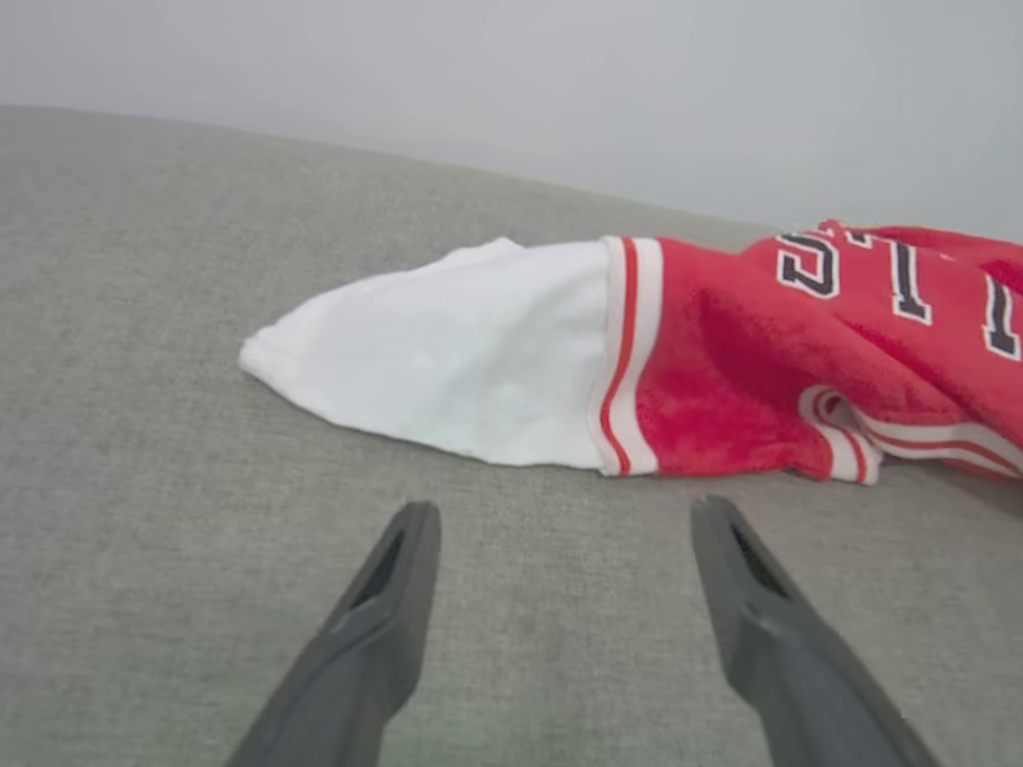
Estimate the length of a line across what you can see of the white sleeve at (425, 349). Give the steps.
True size ≈ 12.1 cm
Edge pixels: (243, 344), (613, 355)
Apparent size = √((613 - 243)² + (355 - 344)²) = 370 px
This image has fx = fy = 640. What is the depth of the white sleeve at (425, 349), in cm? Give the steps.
Distance = focal length · true size / apparent size = 640 · 12.1 / 370 = 20.9 cm
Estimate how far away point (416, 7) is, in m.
0.43
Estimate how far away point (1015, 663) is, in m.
0.20
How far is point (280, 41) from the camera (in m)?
0.44
